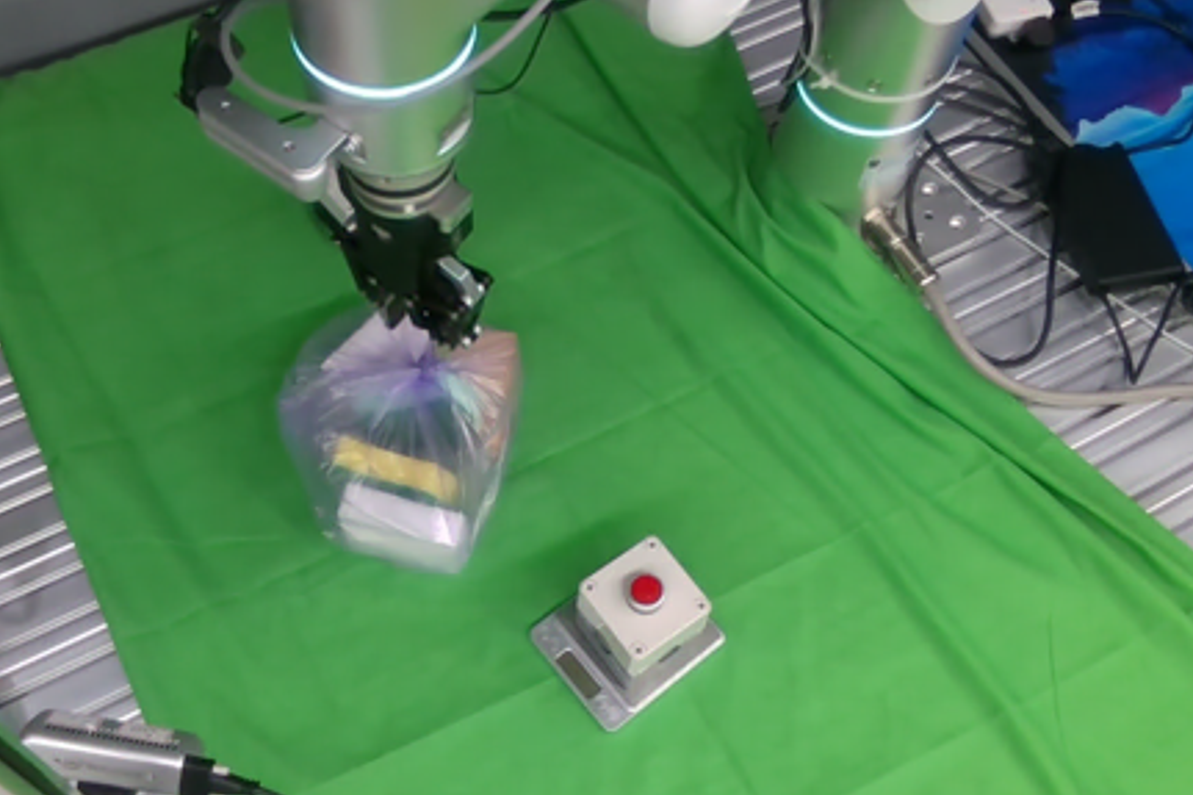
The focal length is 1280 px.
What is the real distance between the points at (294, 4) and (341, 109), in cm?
6.9
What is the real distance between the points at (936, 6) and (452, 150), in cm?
44.0
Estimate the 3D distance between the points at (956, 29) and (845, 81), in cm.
9.3
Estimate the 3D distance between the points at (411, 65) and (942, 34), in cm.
51.9
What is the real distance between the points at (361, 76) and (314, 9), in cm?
4.3
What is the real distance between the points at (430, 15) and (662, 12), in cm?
11.7
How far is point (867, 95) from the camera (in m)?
1.045
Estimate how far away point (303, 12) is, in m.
0.643
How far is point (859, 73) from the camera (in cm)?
102.9
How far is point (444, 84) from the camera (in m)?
0.691
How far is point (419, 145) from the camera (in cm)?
71.7
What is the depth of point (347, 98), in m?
0.690
